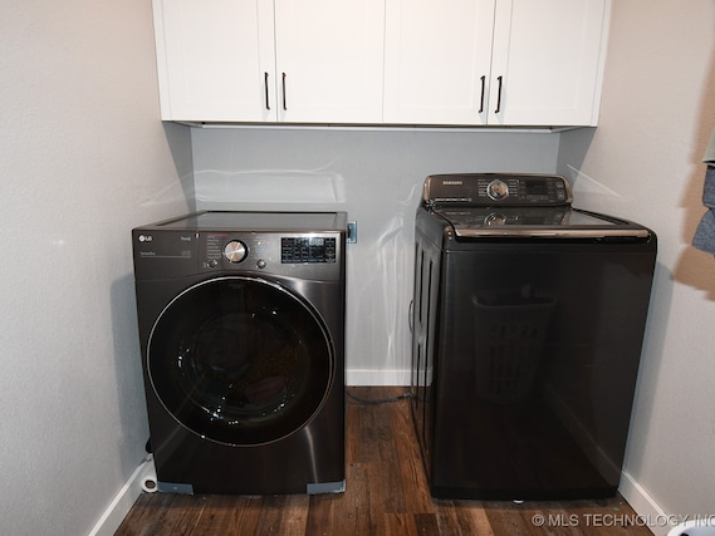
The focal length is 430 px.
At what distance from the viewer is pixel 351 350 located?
2301mm

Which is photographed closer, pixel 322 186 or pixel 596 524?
pixel 596 524

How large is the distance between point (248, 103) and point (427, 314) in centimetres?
107

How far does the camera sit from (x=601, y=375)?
4.53ft

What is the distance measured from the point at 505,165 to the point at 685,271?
101cm

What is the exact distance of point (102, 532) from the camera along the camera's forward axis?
52.6 inches

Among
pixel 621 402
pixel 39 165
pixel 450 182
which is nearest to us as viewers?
pixel 39 165

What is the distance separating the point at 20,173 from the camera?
3.36 ft

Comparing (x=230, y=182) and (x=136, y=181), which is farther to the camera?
(x=230, y=182)

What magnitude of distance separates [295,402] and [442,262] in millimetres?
666

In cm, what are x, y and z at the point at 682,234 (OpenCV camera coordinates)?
(97, -10, 127)

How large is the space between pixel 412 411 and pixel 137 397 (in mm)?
1192

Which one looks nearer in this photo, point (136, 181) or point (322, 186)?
point (136, 181)

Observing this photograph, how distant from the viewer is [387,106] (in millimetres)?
1675

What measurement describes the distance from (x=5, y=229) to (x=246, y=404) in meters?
0.84

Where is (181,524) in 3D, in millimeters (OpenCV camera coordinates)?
(-594, 866, 1439)

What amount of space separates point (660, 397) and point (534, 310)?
0.52 metres

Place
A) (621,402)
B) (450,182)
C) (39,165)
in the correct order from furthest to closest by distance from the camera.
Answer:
1. (450,182)
2. (621,402)
3. (39,165)

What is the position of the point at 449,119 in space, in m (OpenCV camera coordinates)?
(0.37, -0.59, 1.70)

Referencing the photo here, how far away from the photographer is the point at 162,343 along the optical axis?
4.45ft

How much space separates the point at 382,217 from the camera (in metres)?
2.14

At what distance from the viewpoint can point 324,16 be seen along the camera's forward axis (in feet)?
5.24

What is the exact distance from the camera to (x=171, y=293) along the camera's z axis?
133cm
